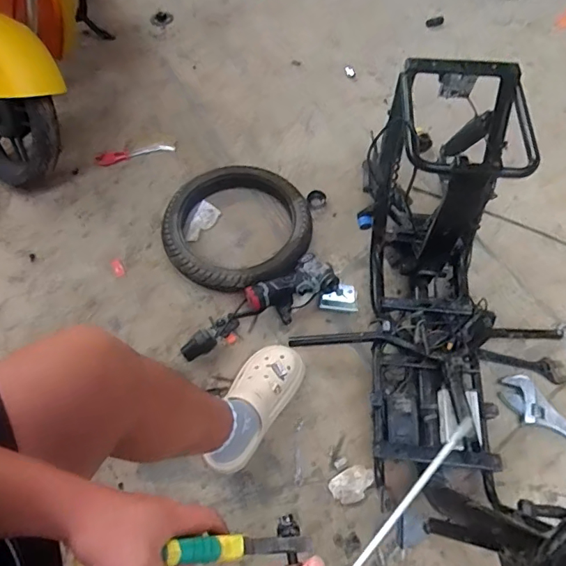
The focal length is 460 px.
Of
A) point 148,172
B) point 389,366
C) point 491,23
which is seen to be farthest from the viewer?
point 491,23

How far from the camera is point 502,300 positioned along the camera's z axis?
109.1cm

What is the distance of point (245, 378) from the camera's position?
3.043ft

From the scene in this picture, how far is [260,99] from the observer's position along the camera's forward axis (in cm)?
141.2

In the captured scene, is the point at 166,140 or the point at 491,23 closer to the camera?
the point at 166,140

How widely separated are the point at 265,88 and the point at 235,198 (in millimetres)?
455

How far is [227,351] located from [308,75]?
0.974m

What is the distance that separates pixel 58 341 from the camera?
48.4 cm

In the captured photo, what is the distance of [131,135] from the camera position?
51.54 inches

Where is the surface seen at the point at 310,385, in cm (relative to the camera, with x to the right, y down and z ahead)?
(5.7, 21.7, 99.0)

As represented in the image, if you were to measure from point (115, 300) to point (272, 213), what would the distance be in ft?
1.470

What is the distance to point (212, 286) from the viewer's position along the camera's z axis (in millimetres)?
1086

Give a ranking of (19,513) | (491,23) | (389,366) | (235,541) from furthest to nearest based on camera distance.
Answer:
(491,23) → (389,366) → (235,541) → (19,513)

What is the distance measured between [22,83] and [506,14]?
64.84 inches

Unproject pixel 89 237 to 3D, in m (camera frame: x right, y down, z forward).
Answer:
(-0.492, -0.116, 1.147)

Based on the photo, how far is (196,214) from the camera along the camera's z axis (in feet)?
3.872

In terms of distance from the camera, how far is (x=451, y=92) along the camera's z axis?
90.7 centimetres

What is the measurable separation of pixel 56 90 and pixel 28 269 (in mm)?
432

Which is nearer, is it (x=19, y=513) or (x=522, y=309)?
(x=19, y=513)

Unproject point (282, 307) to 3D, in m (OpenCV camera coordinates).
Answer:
(-0.002, 0.054, 1.031)

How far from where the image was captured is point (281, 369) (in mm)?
937

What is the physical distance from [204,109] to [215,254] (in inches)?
20.30

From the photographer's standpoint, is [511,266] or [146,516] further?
[511,266]
